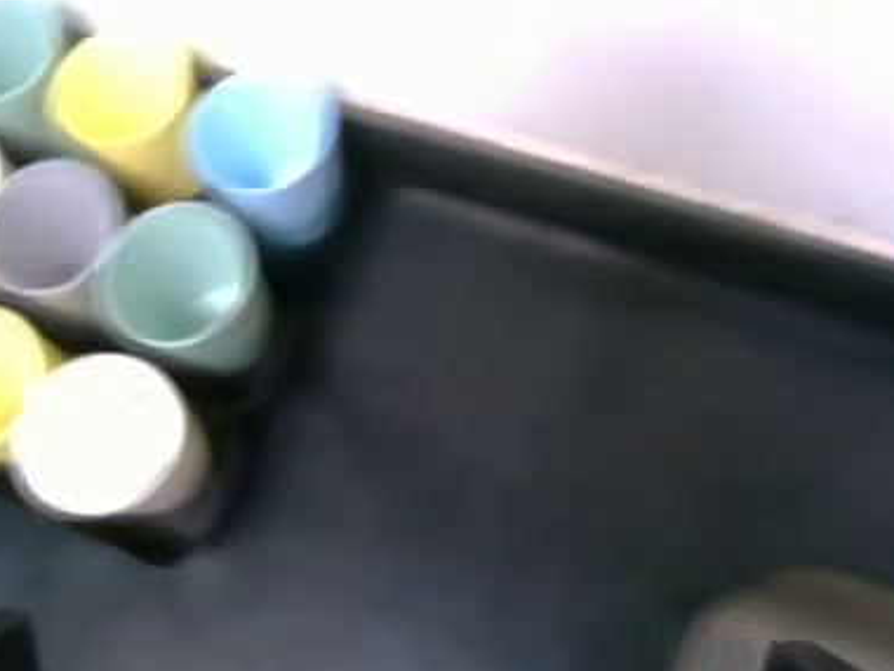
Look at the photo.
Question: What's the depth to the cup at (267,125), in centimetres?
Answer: 37.8 centimetres.

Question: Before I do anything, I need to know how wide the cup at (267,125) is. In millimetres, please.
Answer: 70 millimetres.

